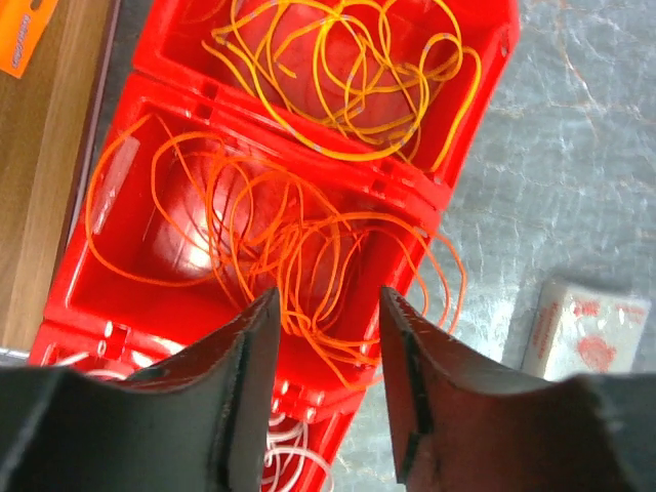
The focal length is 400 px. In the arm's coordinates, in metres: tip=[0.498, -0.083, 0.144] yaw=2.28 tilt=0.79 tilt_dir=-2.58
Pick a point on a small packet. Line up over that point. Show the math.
Small packet: pixel (22, 33)
Going straight down, the gripper lands at: (304, 259)
Offset right in the picture ≈ -0.153 m
Offset up in the picture ≈ 0.130 m
Picture right, in the arm's axes = (cos(yaw), sin(yaw)) = (cos(2.28), sin(2.28)) = (-0.651, 0.759)
Picture up, in the arm's axes = (-sin(yaw), cos(yaw)) = (-0.759, -0.651)
Move = offset right × picture right + offset up × picture up = -0.153 × (-0.651, 0.759) + 0.130 × (-0.759, -0.651) = (0.001, -0.201) m
Target = tip + move = (0.498, -0.083) + (0.001, -0.201) = (0.499, -0.284) m
Distance to move = √(0.001² + (-0.201)²) = 0.201 m
Lined up before moving (within 0.02 m)? 0.201 ≥ 0.02, so no
